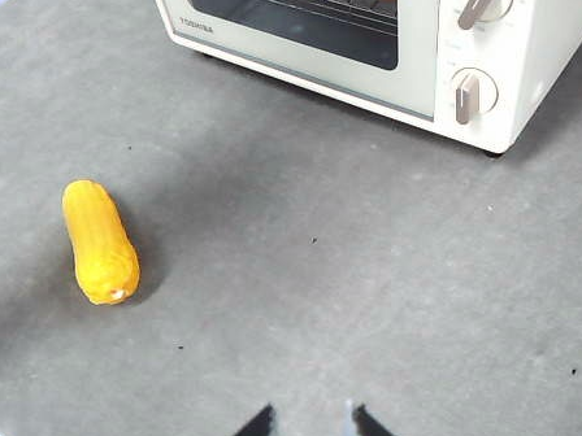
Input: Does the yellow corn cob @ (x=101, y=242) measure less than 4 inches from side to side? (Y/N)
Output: Y
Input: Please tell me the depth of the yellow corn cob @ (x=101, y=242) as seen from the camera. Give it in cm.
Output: 44.6 centimeters
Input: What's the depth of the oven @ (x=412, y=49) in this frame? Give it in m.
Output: 0.434 meters
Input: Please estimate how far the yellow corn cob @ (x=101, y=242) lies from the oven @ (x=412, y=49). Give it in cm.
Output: 27.3 centimeters
